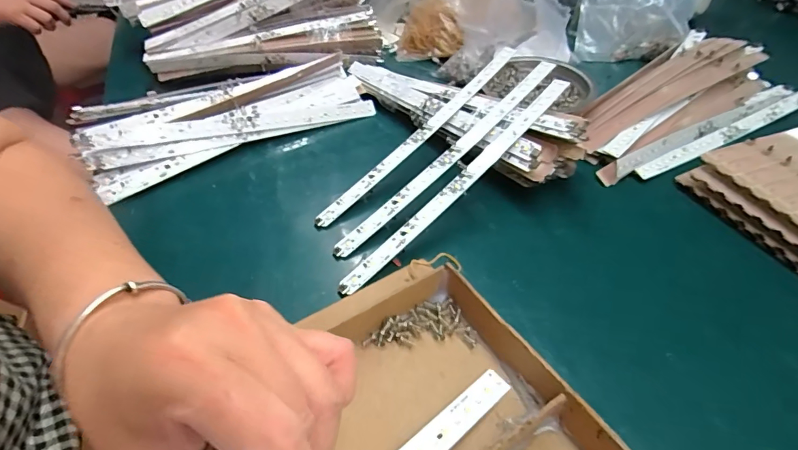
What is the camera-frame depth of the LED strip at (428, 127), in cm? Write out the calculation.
Edges: (317, 226), (514, 49)
True size parallel to the image plane ≈ 26.3 cm
Size in the image = √((514 − 317)² + (226 − 49)²) = 265 px
Focal length ≈ 430 px
Depth = focal length × true size ÷ size in the image = 430 × 26.3 ÷ 265 = 42.7 cm
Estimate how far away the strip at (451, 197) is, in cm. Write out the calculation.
Edges: (341, 294), (566, 84)
True size parallel to the image plane ≈ 26.7 cm
Size in the image = √((566 − 341)² + (294 − 84)²) = 308 px
Depth = focal length × true size ÷ size in the image = 430 × 26.7 ÷ 308 = 37.3 cm
